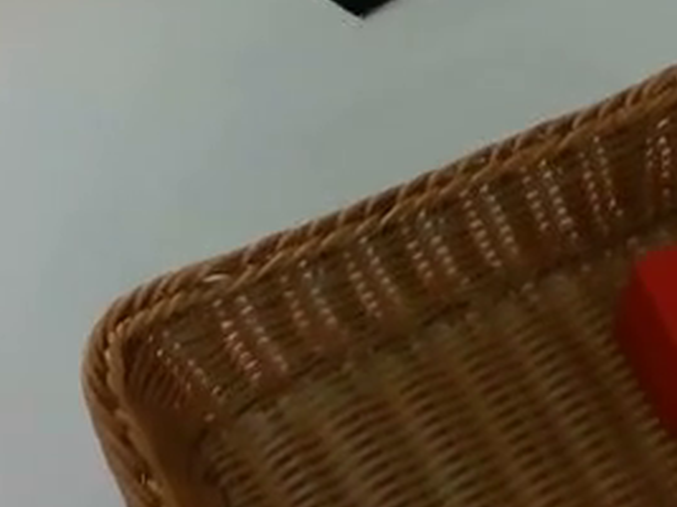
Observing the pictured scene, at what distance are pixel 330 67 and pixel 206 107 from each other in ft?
0.187

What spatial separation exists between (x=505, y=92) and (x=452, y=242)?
11.8 centimetres

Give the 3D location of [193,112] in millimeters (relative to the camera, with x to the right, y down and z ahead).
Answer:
(-61, -59, 652)

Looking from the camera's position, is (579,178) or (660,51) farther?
(660,51)

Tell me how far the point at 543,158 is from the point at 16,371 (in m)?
0.213

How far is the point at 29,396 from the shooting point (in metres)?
0.582

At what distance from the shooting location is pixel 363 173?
0.634 metres

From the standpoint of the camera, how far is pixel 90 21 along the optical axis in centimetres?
67.9

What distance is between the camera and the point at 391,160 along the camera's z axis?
0.638m

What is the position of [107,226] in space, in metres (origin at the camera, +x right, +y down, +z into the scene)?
(-0.092, -0.011, 0.622)

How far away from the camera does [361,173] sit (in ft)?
2.081

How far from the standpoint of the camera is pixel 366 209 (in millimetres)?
544

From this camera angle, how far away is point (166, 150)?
64.1 centimetres

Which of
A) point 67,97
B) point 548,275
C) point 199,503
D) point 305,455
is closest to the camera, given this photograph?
point 199,503

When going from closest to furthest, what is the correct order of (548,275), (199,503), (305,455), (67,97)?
(199,503), (305,455), (548,275), (67,97)

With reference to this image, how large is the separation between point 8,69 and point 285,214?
140mm

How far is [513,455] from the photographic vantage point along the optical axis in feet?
1.804

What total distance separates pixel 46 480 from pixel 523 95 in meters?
0.255

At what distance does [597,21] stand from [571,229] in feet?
0.434

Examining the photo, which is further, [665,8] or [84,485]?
[665,8]

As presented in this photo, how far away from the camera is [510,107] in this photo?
652 millimetres

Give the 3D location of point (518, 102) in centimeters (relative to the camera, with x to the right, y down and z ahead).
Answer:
(7.7, -6.4, 65.4)

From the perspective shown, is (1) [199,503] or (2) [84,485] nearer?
(1) [199,503]
